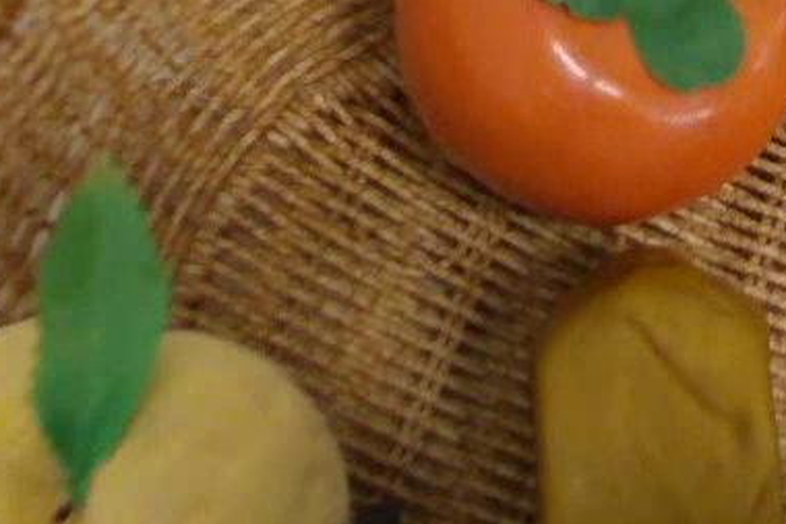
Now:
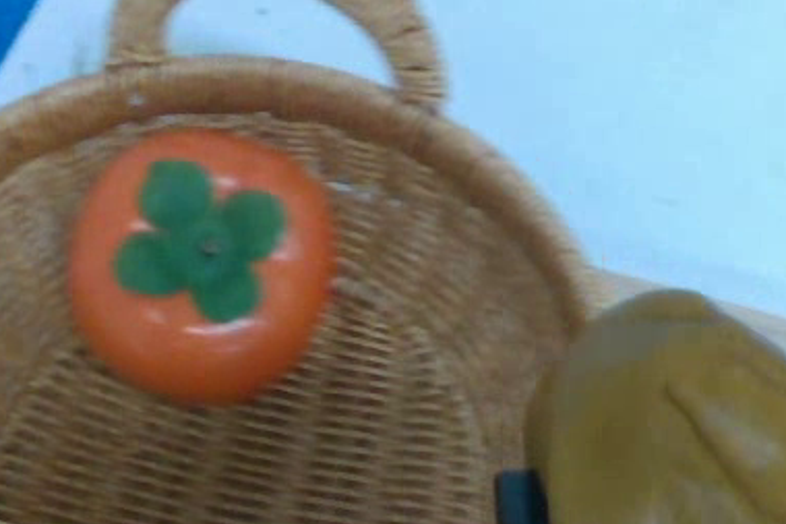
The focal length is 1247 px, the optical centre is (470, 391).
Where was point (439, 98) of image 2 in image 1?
out of view
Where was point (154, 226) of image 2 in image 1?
out of view
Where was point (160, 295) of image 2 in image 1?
[582, 17]
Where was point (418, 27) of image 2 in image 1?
out of view
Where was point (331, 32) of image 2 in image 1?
out of view
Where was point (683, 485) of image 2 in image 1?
out of view
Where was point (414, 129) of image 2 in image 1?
out of view
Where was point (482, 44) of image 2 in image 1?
out of view
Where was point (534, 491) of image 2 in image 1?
moved
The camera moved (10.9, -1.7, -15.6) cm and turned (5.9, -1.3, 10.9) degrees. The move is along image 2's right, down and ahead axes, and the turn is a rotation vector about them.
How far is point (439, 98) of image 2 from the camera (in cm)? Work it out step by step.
Match in image 1: out of view, so can't triangulate
Estimated depth ≈ 39.9 cm
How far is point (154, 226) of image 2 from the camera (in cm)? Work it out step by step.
Match in image 1: out of view, so can't triangulate
Estimated depth ≈ 38.7 cm
